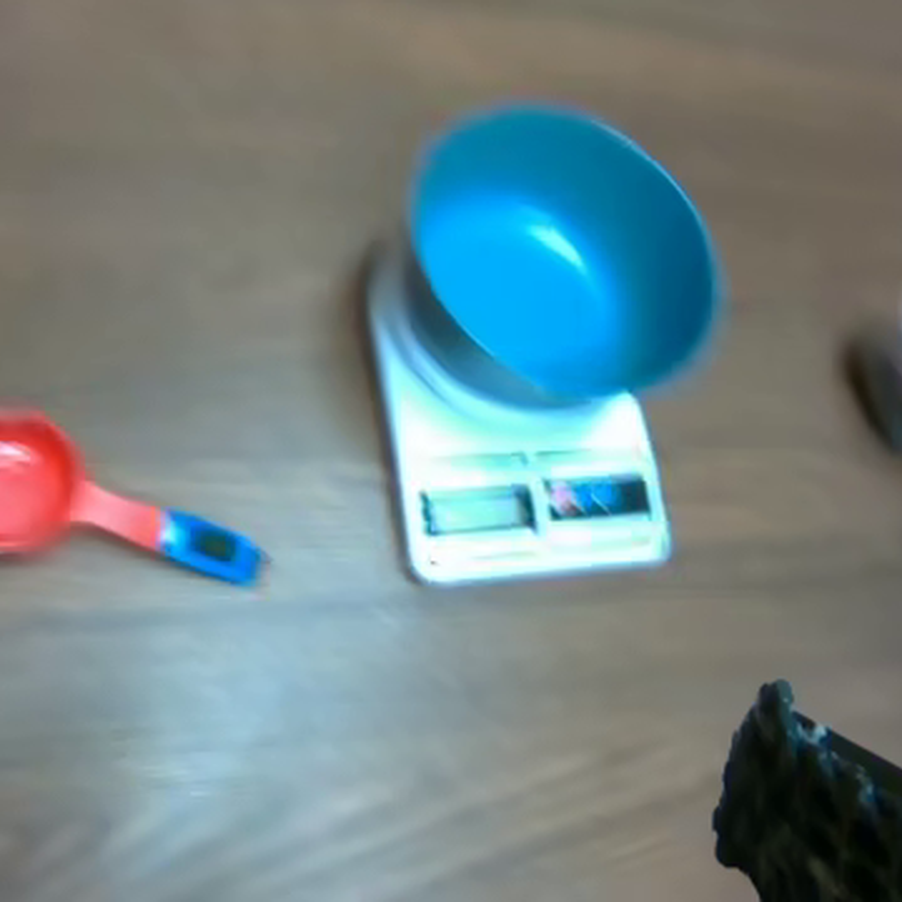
[request] How far must you still advance to be level with the white scale at x=532, y=487, in mm?
[reply] 319 millimeters
[request] How far must you still advance to be level with the blue bowl at x=554, y=224, in mm?
[reply] 414 millimeters
[request] Must the end effector translate rightward to align with the white scale at x=532, y=487? Return a boolean.
[reply] True
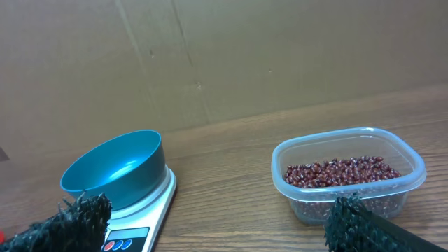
[request] How far must you still advance to be level with the blue bowl at x=108, y=165, in mm?
[reply] 294 millimeters
[request] How far must you still advance to be level with the white scale at x=136, y=221, in mm?
[reply] 178 millimeters
[request] Must the end effector translate rightward to align with the white scale at x=136, y=221? Return a boolean.
[reply] False
